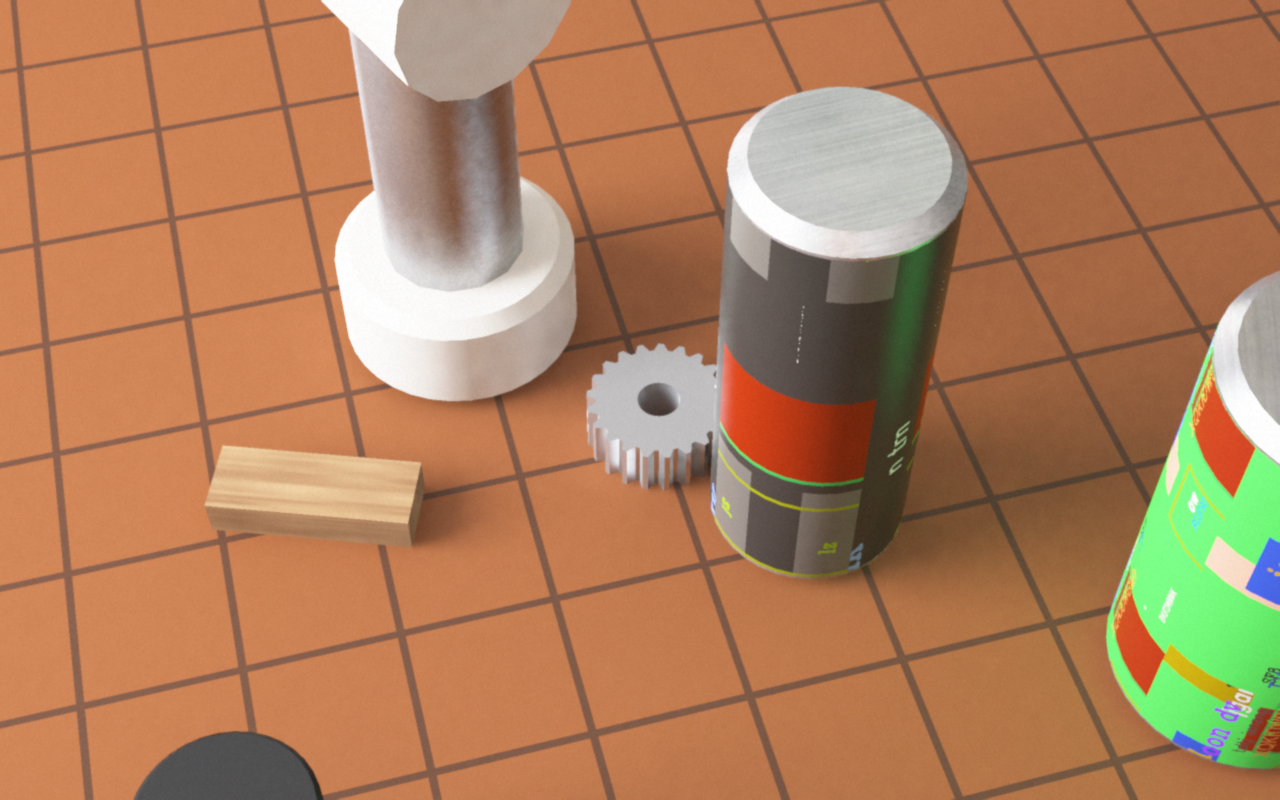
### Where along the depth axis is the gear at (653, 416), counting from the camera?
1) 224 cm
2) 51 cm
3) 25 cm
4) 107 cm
2

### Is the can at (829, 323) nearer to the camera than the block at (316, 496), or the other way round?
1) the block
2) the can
2

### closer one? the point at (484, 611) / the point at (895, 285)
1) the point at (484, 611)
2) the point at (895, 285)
2

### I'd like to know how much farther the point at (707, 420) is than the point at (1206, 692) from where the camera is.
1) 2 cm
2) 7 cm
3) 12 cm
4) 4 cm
2

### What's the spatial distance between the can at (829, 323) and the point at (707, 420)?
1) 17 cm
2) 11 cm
2

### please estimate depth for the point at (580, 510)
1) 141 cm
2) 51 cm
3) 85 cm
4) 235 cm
2

